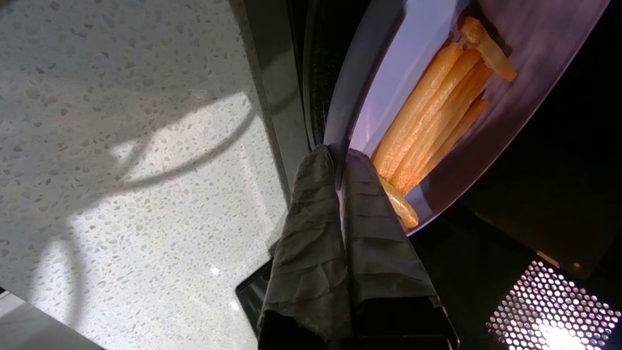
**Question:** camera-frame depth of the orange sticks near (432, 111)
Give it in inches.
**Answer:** 7.2 in

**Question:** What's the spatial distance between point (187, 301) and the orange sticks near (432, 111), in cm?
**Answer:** 23.3 cm

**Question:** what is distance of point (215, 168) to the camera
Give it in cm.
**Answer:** 22.4 cm

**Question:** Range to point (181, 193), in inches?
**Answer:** 8.5 in

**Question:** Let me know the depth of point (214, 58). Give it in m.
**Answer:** 0.180 m

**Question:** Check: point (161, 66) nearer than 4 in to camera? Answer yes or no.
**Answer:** no

